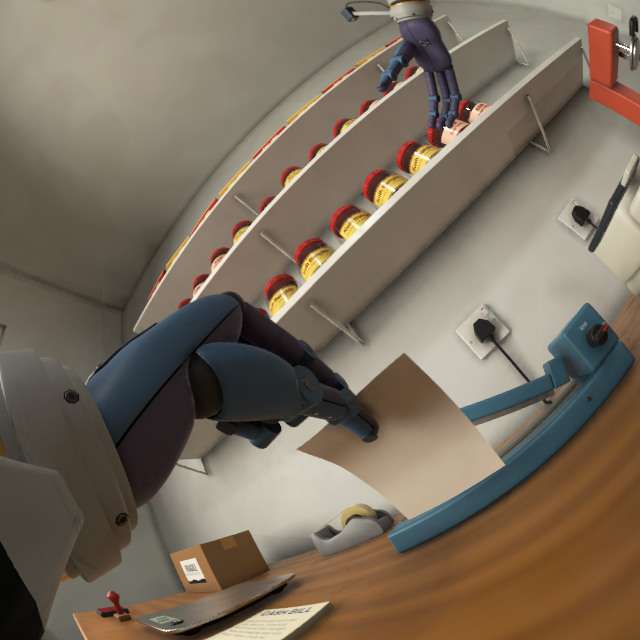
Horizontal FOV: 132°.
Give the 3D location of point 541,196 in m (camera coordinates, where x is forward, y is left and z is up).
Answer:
(0.479, -0.542, 0.302)

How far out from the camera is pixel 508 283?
498 mm

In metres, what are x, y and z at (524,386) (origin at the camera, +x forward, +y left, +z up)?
(0.225, -0.209, -0.068)

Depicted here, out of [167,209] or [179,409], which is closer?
[179,409]

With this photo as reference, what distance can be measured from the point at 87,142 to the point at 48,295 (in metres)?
1.082

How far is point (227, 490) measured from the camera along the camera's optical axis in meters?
0.768

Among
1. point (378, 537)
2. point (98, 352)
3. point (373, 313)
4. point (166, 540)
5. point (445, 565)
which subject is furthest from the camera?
point (98, 352)

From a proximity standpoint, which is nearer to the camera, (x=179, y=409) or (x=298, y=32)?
(x=179, y=409)

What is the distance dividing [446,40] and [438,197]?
1015mm

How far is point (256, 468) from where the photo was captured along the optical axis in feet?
2.393

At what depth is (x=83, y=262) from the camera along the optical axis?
4.647ft

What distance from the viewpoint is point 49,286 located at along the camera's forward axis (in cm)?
132.7

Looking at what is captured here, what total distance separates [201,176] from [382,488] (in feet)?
6.199

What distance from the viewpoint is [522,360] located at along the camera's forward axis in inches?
17.54

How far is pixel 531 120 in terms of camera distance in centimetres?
44.7

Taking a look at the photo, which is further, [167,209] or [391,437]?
[167,209]

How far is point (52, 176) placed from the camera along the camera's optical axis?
0.928m

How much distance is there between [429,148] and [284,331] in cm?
57.6

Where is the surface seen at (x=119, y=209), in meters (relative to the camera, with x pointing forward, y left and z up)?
(1.355, 1.285, 0.708)

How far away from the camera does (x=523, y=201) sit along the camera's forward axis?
1.659ft

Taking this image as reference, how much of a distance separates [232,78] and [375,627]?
1.995m

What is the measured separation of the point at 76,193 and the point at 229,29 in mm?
1323

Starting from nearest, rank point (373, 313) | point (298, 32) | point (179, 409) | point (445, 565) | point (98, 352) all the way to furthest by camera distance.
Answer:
point (179, 409) → point (445, 565) → point (373, 313) → point (298, 32) → point (98, 352)
